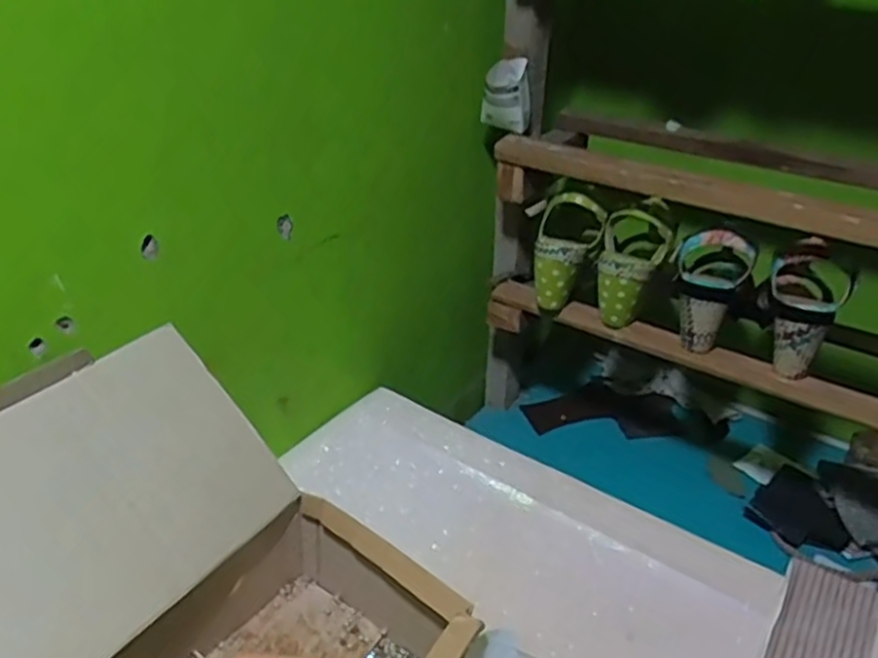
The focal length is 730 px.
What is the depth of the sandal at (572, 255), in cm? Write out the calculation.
Edges: (591, 198), (537, 305)
Real span ≈ 14.7 cm
Apparent span = √((591 - 537)² + (305 - 198)²) = 120 px
Depth = focal length · real span / apparent span = 730 · 14.7 / 120 = 89.4 cm
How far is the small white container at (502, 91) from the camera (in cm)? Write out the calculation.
Edges: (518, 56), (513, 133)
Real span ≈ 9.2 cm
Apparent span = √((518 - 513)² + (133 - 56)²) = 77 px
Depth = focal length · real span / apparent span = 730 · 9.2 / 77 = 87.2 cm
